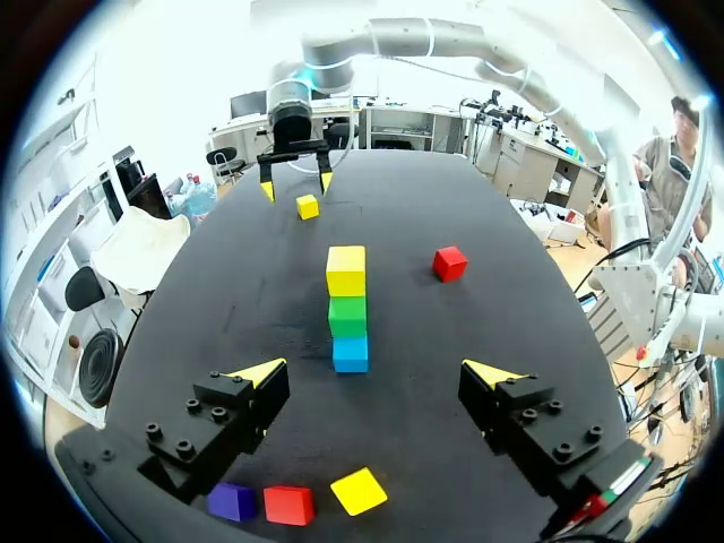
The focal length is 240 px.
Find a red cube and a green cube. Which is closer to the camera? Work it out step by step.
Red cube: pixel (448, 265), depth ≈ 27.9 cm
Green cube: pixel (347, 311), depth ≈ 19.5 cm
Compare the depths: 19.5 < 27.9
Closer to the camera: green cube
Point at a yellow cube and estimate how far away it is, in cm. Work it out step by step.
Location: (345, 260)
Endpoints: (345, 247), (345, 295)
Size in the image = 295 - 247 = 48 px
True size ≈ 4.2 cm
Depth = focal length × true size / size in the image = 240 × 4.2 / 48 = 21.0 cm
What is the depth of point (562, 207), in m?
1.749
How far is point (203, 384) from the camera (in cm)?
6.0
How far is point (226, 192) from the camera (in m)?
0.496
